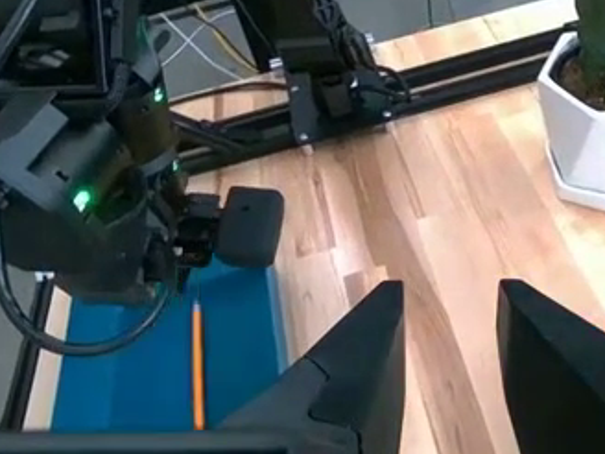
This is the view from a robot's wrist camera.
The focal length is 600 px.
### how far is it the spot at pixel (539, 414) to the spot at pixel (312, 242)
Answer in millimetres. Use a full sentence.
Going straight from the spot at pixel (539, 414) to the spot at pixel (312, 242) covers 575 mm.

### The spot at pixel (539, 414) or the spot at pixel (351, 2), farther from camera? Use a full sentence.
In this photo, of the spot at pixel (539, 414) and the spot at pixel (351, 2), the more distant one is the spot at pixel (351, 2).

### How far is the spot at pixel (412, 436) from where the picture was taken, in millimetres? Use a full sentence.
From the lens, the spot at pixel (412, 436) is about 483 mm away.

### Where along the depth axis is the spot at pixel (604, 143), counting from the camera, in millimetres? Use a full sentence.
The camera sees the spot at pixel (604, 143) at a depth of 498 mm.

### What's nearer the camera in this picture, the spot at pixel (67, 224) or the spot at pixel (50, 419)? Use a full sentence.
In the comparison between the spot at pixel (67, 224) and the spot at pixel (50, 419), the closer to the camera is the spot at pixel (67, 224).

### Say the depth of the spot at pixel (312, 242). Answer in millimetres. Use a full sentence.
In camera coordinates, the spot at pixel (312, 242) has a depth of 654 mm.

